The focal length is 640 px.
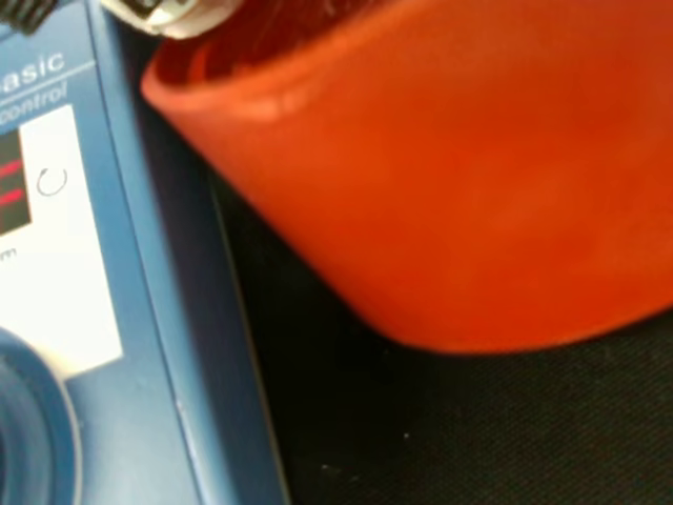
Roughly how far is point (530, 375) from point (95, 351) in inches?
2.56

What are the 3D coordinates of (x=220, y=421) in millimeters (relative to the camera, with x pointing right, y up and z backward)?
(-14, -20, -75)

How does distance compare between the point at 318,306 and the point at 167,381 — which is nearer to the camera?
the point at 167,381

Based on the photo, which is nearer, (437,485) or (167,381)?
(167,381)

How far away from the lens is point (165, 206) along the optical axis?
3.40 inches

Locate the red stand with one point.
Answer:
[473,189]

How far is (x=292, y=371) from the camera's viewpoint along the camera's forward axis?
0.381 feet

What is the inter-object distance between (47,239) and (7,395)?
21mm

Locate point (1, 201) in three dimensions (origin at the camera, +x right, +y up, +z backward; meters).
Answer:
(-0.047, 0.007, -0.090)

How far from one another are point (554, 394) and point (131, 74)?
80mm

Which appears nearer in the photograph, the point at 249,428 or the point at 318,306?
the point at 249,428

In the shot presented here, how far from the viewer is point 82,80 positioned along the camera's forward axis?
0.094 metres

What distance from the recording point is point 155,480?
0.237ft

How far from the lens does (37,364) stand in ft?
0.261

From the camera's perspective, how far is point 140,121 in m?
0.091

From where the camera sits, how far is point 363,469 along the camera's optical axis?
10.1 centimetres

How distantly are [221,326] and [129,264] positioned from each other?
0.048 feet

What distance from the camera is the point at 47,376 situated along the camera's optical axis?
79 mm
